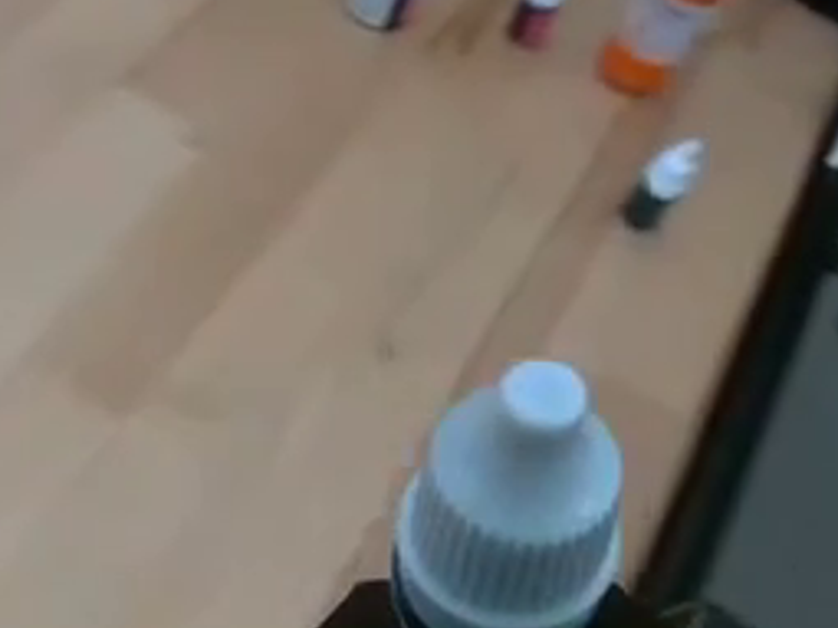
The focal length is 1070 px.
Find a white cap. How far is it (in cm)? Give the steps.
Position in the image: (507, 531)
Edge pixels: (402, 511), (619, 511)
Size in pixels = 619 - 402 = 217 px
Actual size: about 1.8 cm
Distance = focal length * actual size / size in pixels = 1070 * 1.8 / 217 = 8.9 cm
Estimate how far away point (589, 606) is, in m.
0.090
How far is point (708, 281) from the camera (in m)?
0.487
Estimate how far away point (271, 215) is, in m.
0.441
